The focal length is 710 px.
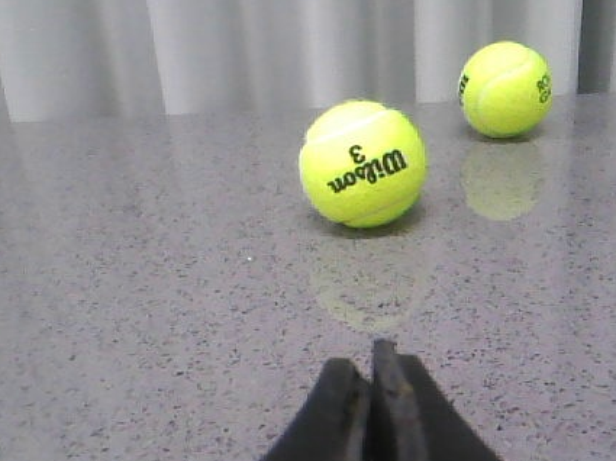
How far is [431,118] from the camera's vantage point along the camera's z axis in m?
0.590

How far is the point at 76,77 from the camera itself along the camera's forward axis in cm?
66.4

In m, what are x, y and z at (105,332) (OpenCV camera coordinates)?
(-0.084, 0.043, 0.307)

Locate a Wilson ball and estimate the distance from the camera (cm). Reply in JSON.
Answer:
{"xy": [363, 163], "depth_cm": 35.1}

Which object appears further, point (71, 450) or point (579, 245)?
point (579, 245)

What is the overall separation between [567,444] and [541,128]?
366 mm

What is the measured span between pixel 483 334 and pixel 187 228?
192 millimetres

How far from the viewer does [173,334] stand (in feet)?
0.983

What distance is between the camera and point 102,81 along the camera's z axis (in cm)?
67.2

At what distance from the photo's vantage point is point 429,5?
0.597 meters

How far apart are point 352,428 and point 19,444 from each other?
0.192m

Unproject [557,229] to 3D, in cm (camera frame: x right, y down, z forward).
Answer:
(13.0, 0.0, 36.3)

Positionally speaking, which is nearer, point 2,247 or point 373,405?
point 373,405

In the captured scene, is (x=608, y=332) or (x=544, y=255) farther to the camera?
(x=544, y=255)

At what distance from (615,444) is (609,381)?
33 mm

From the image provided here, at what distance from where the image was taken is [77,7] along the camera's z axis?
642 millimetres

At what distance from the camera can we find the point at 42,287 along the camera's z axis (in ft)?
1.159

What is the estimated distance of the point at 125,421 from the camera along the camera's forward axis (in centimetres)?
25.0
